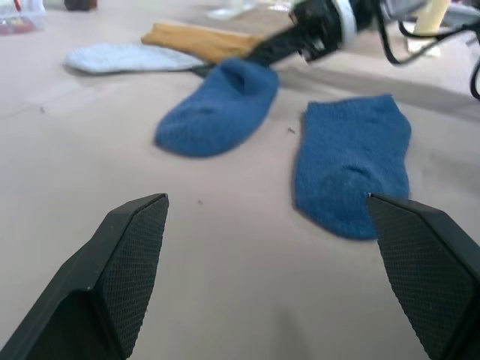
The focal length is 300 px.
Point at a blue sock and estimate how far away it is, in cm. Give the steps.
Pixel: (354, 146)
Opposite edges: (296, 164), (404, 168)
Apparent span = √((404 − 296)² + (168 − 164)²) = 108 px
Actual span ≈ 7.3 cm
Distance = focal length × actual span ÷ apparent span = 300 × 7.3 ÷ 108 = 20.3 cm
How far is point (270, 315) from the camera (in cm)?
12.0
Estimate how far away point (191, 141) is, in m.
0.21
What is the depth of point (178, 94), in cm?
27.8
